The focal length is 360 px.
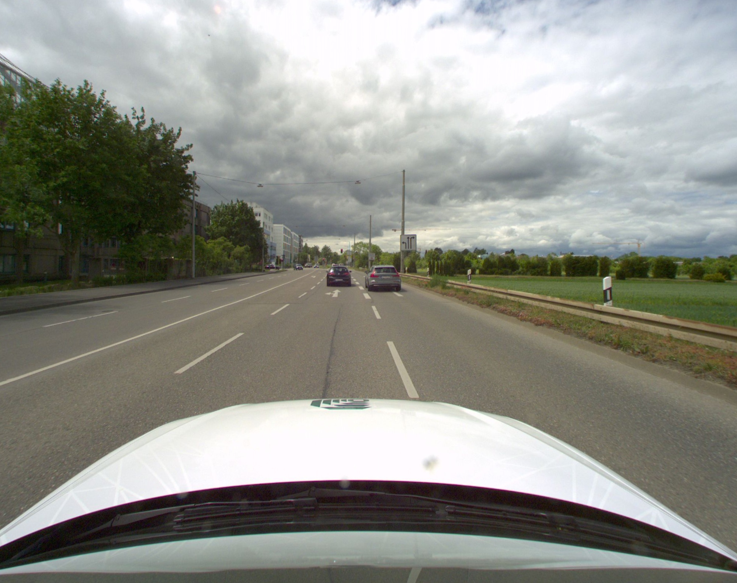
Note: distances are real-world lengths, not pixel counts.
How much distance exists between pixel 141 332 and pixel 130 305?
708cm

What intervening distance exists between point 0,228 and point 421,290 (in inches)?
1333

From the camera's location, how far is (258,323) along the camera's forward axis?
30.2 feet

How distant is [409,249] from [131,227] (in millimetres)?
24312

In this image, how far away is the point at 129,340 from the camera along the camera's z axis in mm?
7073

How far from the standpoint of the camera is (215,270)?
47.3 meters

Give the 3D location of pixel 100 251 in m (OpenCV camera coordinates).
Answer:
(-45.35, -6.52, 56.11)

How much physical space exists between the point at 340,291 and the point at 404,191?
56.3 ft

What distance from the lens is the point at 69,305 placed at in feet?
43.7

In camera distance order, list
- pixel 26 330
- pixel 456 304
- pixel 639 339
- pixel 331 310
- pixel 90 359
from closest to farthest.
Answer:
pixel 90 359 → pixel 639 339 → pixel 26 330 → pixel 331 310 → pixel 456 304

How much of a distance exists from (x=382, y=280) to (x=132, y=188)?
19.8 meters

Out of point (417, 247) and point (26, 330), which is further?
point (417, 247)

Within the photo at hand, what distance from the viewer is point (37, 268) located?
29.8 meters

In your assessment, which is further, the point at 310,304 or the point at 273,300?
the point at 273,300

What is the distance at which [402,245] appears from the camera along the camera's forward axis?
111 ft

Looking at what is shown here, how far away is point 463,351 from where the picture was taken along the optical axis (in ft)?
21.1

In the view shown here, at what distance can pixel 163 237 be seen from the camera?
28922 millimetres

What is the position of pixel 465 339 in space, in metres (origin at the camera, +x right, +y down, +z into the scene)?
(1.88, 0.92, 7.39)

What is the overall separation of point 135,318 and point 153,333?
286cm

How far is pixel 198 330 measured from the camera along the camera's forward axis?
8.21 m

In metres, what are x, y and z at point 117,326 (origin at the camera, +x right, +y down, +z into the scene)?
(-6.44, 0.89, 8.67)

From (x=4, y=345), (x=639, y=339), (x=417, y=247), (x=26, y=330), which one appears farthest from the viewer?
(x=417, y=247)

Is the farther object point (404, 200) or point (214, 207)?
point (214, 207)
